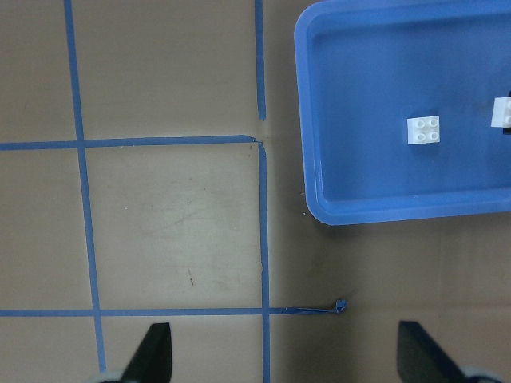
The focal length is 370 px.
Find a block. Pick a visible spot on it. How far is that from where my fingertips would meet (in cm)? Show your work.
Where the fingertips would meet: pixel (286, 325), depth: about 16.0 cm
Block: pixel (423, 128), depth: about 45.0 cm
Forward = object depth - fingertip depth = 45.0 - 16.0 = 29.0 cm
Right of the fingertips: about 18.9 cm
Down from the fingertips: about -13.7 cm
Total distance = sqrt(forward^2 + right^2 + down^2) = sqrt(29.0^2 + 18.9^2 + (-13.7)^2) = 37.2 cm
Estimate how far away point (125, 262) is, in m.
0.511
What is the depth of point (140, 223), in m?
0.501
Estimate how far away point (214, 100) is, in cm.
47.3
